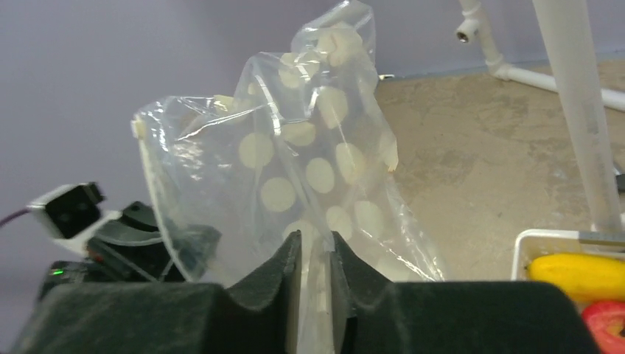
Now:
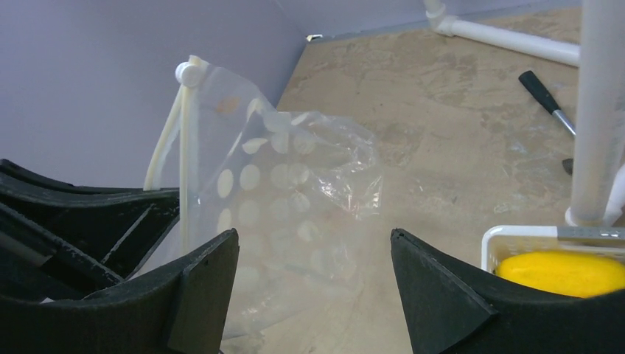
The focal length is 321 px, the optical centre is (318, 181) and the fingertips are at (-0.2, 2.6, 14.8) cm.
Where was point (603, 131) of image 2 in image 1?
[586, 148]
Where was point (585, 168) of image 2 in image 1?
[588, 182]
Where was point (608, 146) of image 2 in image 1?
[596, 162]
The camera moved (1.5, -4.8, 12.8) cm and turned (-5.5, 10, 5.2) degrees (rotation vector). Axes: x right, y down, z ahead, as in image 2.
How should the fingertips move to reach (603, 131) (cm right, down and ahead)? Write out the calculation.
In image 1: (586, 148)
Lens distortion: small
Corrected for the turn = (586, 148) rotated by (5.5, -10, -5.2) degrees = (501, 103)
Shift in x = 501 - 603 = -102 px
Pixels from centre = 501 - 318 = 183 px
Depth = (focal length * move right - pixels from centre * move ahead) / shift = (321 * 1.5 - 183 * 12.8) / (-102) = (481.5 - 2342.4) / (-102) = -1860.9 / (-102) = 18.2 cm
Right of the camera ~ 16.4 cm
Down from the camera ~ -2.9 cm
From the fingertips = (right, down, depth) - fingertips = (16.4, -2.9, 18.2) - (-0.2, 2.6, 14.8) = (16.6, -5.5, 3.4) cm
Between the fingers? no
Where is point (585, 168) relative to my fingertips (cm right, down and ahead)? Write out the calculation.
In image 1: (588, 182)
Lens distortion: small
Corrected for the turn = (588, 182) rotated by (5.5, -10, -5.2) degrees = (503, 133)
Shift in x = 503 - 585 = -82 px
Pixels from centre = 503 - 318 = 185 px
Depth = (focal length * move right - pixels from centre * move ahead) / shift = (321 * 1.5 - 185 * 12.8) / (-82) = (481.5 - 2368) / (-82) = -1886.5 / (-82) = 23.0 cm
Right of the camera ~ 19.4 cm
Down from the camera ~ -0.9 cm
From the fingertips = (right, down, depth) - fingertips = (19.4, -0.9, 23.0) - (-0.2, 2.6, 14.8) = (19.6, -3.5, 8.2) cm
Between the fingers? no
